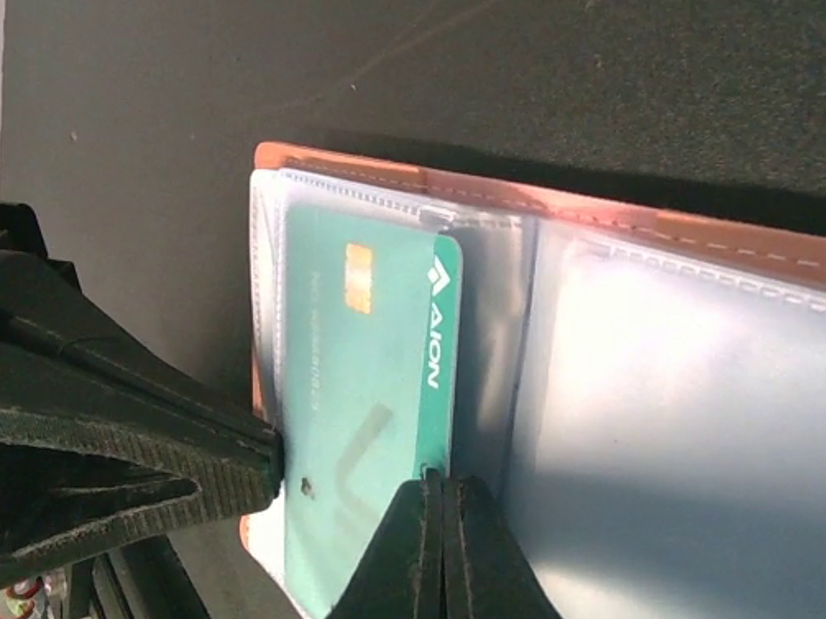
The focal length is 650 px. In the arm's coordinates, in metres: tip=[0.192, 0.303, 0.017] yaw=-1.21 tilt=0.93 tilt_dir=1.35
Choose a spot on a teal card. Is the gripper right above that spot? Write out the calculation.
Teal card: pixel (370, 286)
Spot straight below the gripper: (494, 497)
Offset right in the picture ≈ -0.016 m
Offset up in the picture ≈ 0.033 m
Picture right, in the arm's axes = (cos(yaw), sin(yaw)) = (cos(-1.21), sin(-1.21)) = (0.353, -0.936)
Picture up, in the arm's axes = (-sin(yaw), cos(yaw)) = (0.936, 0.353)
Move = offset right × picture right + offset up × picture up = -0.016 × (0.353, -0.936) + 0.033 × (0.936, 0.353) = (0.025, 0.027) m
Target = tip + move = (0.192, 0.303) + (0.025, 0.027) = (0.217, 0.330) m
Distance to move = √(0.025² + 0.027²) = 0.037 m
Lined up (within 0.02 m)? 0.037 ≥ 0.02, so no
